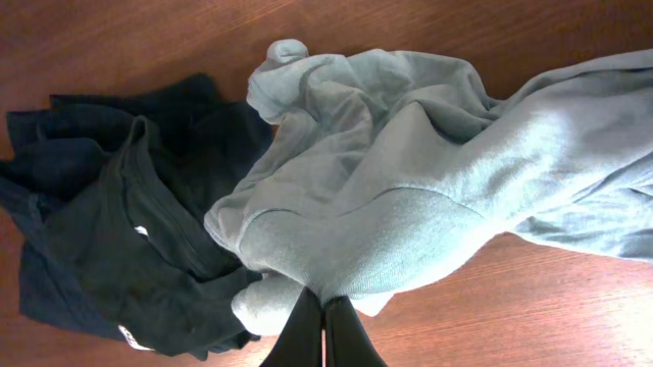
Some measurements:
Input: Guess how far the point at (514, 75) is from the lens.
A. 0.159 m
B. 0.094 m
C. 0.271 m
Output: C.
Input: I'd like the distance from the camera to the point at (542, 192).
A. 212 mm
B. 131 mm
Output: A.
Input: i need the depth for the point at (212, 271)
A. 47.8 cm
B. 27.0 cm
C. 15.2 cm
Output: B.
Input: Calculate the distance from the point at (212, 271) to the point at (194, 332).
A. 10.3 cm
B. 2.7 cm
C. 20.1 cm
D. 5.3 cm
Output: D.
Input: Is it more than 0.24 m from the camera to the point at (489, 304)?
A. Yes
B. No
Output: A.
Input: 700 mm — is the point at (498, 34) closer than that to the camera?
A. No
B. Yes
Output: B.
